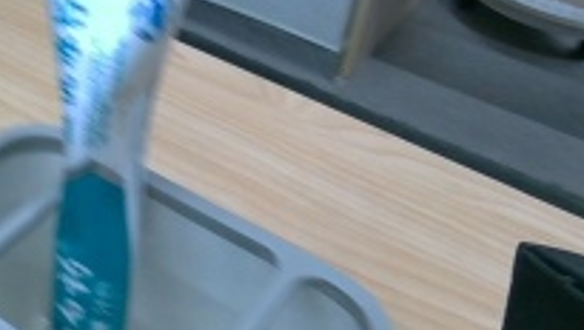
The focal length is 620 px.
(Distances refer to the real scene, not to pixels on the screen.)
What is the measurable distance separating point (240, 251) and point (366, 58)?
1.545 m

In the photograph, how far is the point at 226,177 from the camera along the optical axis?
0.376 meters

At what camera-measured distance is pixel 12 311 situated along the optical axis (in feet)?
0.616

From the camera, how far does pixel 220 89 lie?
17.40 inches

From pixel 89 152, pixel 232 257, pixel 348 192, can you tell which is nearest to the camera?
pixel 89 152

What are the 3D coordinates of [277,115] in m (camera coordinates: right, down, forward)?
(-0.011, -0.033, 0.429)

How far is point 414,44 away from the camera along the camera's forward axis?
1792 mm

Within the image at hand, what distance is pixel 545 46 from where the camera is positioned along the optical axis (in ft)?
6.166

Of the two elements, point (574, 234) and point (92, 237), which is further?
point (574, 234)

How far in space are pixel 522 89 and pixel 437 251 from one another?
1.443 metres

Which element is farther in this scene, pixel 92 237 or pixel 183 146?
pixel 183 146

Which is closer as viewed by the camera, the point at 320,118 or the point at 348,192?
the point at 348,192

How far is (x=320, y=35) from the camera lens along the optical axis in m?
1.557

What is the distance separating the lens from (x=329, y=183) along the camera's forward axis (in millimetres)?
387

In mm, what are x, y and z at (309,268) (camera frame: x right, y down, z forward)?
(5, 31, 185)

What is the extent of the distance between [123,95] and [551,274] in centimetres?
11.6

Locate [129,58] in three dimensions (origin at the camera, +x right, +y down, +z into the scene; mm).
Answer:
(-43, -28, 162)

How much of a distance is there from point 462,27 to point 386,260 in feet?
5.449

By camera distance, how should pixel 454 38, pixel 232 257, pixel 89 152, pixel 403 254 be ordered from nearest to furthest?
pixel 89 152 → pixel 232 257 → pixel 403 254 → pixel 454 38

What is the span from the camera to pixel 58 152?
8.47 inches

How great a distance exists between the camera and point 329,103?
1.540m

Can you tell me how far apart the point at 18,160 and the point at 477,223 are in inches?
10.62

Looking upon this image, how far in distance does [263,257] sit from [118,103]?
6.5 cm
